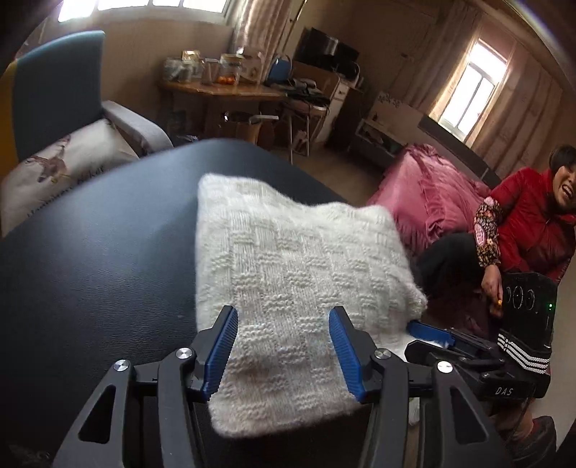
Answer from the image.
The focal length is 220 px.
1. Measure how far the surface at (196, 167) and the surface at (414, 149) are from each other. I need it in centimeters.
212.8 cm
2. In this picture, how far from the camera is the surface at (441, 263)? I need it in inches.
22.9 in
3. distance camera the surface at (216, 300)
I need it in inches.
6.2 in
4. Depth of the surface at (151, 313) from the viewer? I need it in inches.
8.4 in
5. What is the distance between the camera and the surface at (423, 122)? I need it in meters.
1.819 m
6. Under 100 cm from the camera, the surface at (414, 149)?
nope
